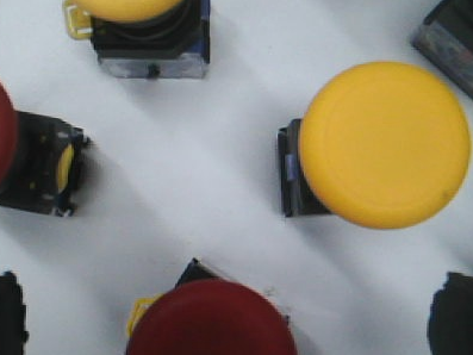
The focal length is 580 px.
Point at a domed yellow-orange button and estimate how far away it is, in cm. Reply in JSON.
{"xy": [385, 138], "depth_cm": 13.0}
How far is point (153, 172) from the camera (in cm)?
20.5
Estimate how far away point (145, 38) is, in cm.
16.7
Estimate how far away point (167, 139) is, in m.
0.21
